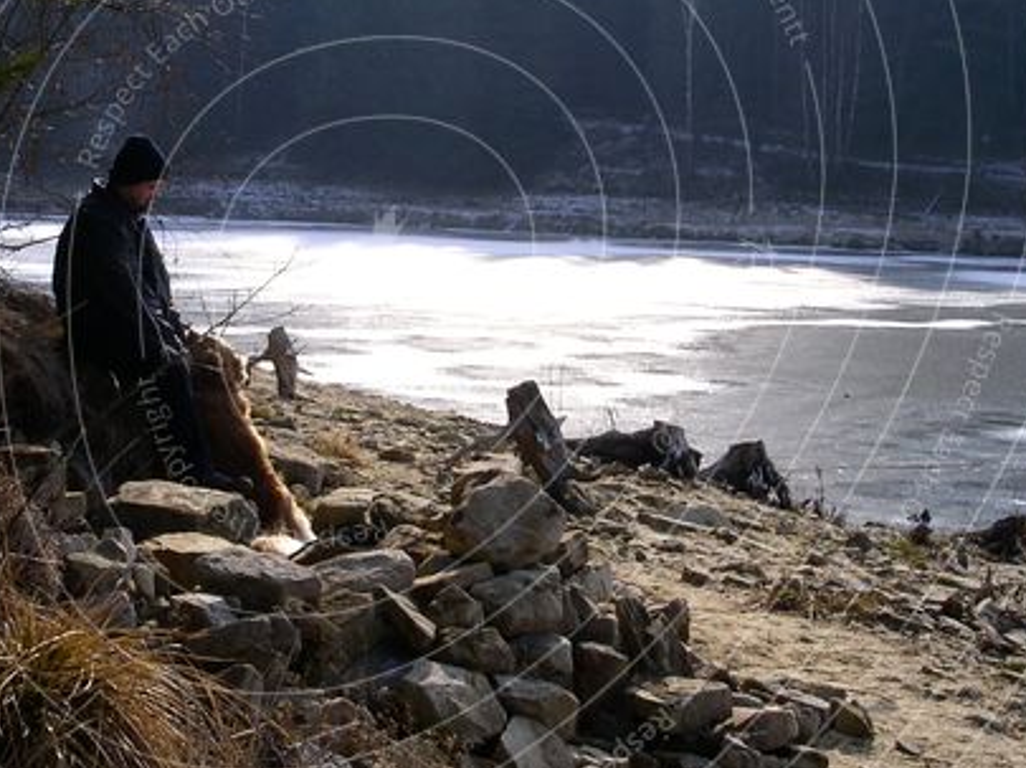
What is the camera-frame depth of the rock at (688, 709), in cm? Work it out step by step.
Opposite edges: (629, 708), (733, 708)
True size parallel to the image plane ~ 32.5 cm
Size in the image = 733 - 629 = 104 px
Focal length ~ 1780 px
Distance from the camera = focal length * true size / size in the image = 1780 * 32.5 / 104 = 556.2 cm
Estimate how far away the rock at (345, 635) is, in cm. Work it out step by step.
Opposite edges: (301, 640), (393, 640)
True size parallel to the image plane ~ 27.4 cm
Size in the image = 393 - 301 = 92 px
Distance from the camera = focal length * true size / size in the image = 1780 * 27.4 / 92 = 530.1 cm
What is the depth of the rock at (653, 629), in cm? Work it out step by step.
Opposite edges: (641, 596), (641, 673)
True size parallel to the image plane ~ 25.7 cm
Size in the image = 673 - 596 = 77 px
Distance from the camera = focal length * true size / size in the image = 1780 * 25.7 / 77 = 594.1 cm
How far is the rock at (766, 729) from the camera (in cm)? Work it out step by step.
Opposite edges: (730, 729), (802, 730)
True size parallel to the image plane ~ 21.9 cm
Size in the image = sqrt((802 - 730)**2 + (730 - 729)**2) = 72 px
Distance from the camera = focal length * true size / size in the image = 1780 * 21.9 / 72 = 541.4 cm
